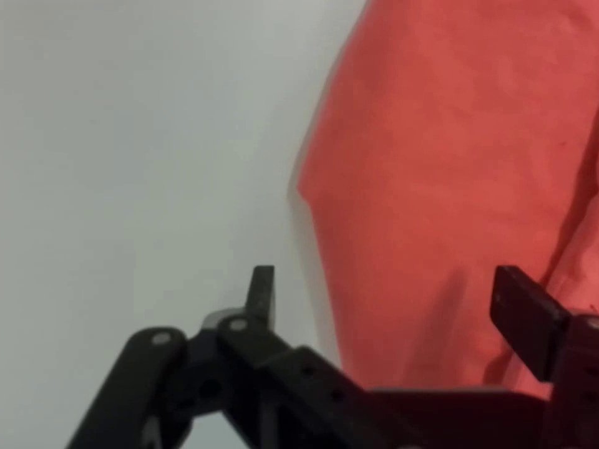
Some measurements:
Prompt: Estimate the depth separation of pixel column 29, row 362 relative to the sweatshirt at pixel column 443, row 156.
Response: About 0.034 m.

Prompt: Checking: how far is pixel column 129, row 134 from my camera right now?
Response: About 0.175 m.

Prompt: Tell me the distance between the camera and pixel column 161, row 332.
Response: About 0.111 m.

Prompt: is pixel column 453, row 383 behind pixel column 463, row 70 depth-wise
Return a boolean.
Response: True

Prompt: Tell me the distance between the camera and pixel column 504, row 244.
Response: About 0.181 m.

Prompt: Tell me if pixel column 483, row 306 is nearer to the camera than 0.3 m. Return a boolean.
Response: True

Prompt: What is the Euclidean distance between pixel column 463, row 70 and the sweatshirt at pixel column 443, row 156?
Response: About 0.031 m.

